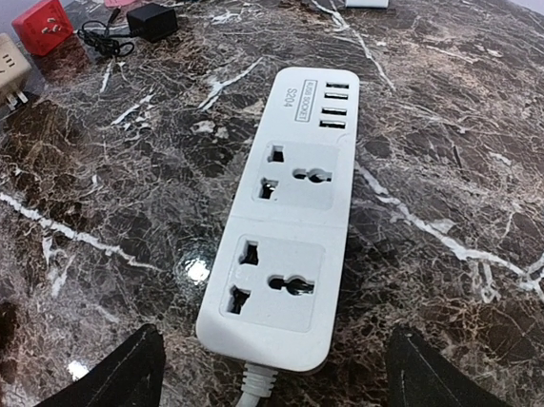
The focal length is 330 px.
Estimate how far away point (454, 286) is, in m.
0.132
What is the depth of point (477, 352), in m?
0.113
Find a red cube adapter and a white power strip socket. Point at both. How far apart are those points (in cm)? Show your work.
Red cube adapter: pixel (44, 26), depth ≈ 31.6 cm
White power strip socket: pixel (272, 288), depth ≈ 11.4 cm
Difference in the image plane ≈ 38.1 cm
Depth difference = 31.6 − 11.4 = 20.2 cm
Total distance = √(difference in the image plane² + depth difference²) = √(38.1² + 20.2²) = 43.1 cm
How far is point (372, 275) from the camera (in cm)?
14.2
